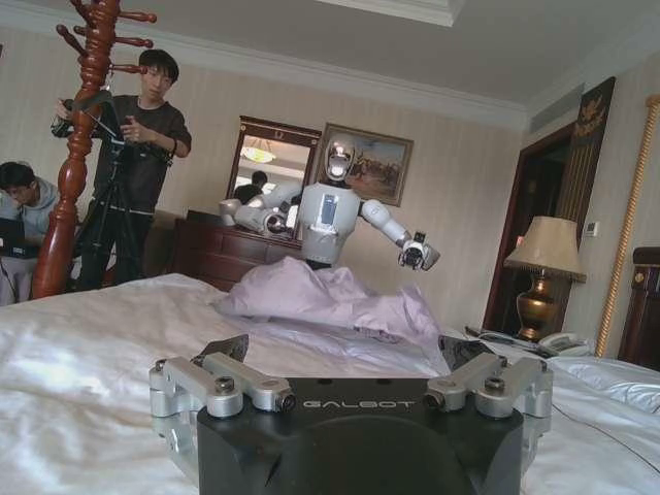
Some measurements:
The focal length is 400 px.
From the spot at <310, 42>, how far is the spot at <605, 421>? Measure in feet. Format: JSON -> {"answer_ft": 11.0}
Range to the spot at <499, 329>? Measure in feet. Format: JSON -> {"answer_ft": 11.6}
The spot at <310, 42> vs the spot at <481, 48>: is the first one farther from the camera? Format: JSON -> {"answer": true}
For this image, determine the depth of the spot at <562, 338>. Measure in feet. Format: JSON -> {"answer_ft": 6.7}
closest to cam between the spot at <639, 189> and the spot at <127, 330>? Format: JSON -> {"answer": "spot at <127, 330>"}
